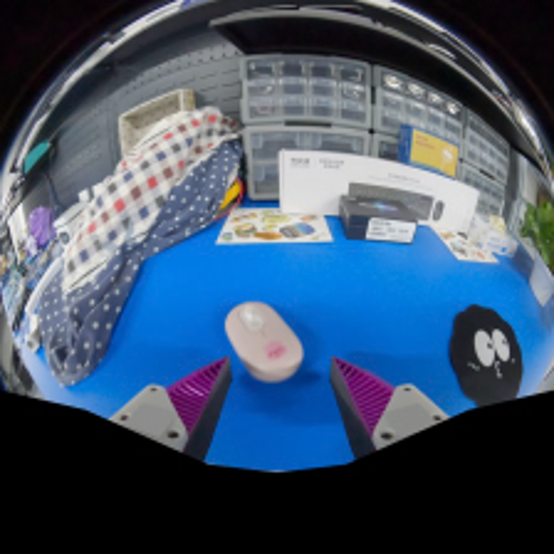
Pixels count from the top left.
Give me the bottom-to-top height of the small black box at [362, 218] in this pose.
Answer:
2.1 inches
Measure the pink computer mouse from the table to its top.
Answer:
1.3 inches
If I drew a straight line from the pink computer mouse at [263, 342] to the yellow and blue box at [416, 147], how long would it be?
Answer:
18.4 inches
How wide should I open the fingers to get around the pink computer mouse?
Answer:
2.2 inches
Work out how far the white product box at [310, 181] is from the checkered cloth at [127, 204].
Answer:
13.9 inches
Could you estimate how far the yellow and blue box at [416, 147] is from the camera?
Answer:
12.5 inches
